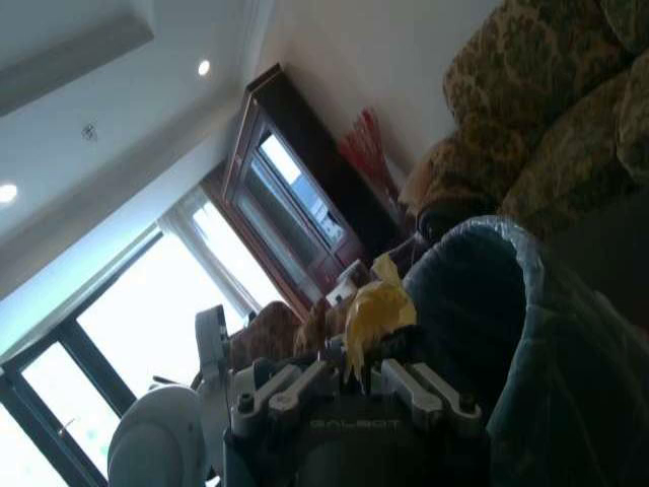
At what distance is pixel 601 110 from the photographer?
51.30 inches

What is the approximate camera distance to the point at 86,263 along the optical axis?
3.054 meters

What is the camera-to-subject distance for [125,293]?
3737 mm

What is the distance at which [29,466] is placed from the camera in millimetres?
3074

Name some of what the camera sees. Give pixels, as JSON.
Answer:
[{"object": "yellowish scrap", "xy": [374, 311]}]

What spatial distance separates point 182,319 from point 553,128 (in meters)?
3.796

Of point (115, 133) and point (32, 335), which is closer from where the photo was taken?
point (115, 133)

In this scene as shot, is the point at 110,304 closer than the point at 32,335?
No

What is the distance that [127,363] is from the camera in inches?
140.98

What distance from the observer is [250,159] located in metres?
3.465

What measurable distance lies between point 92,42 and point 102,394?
8.648 feet

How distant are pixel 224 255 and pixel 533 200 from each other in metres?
3.482

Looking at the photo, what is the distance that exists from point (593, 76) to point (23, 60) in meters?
2.956

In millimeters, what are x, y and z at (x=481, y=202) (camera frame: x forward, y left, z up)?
(1571, -738, 167)

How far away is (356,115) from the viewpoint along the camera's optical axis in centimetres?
287.6

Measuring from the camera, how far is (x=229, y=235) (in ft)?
13.686

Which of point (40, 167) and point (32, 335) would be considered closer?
point (40, 167)

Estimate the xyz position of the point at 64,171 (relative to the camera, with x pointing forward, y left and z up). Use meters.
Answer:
(2.470, 1.978, 0.434)
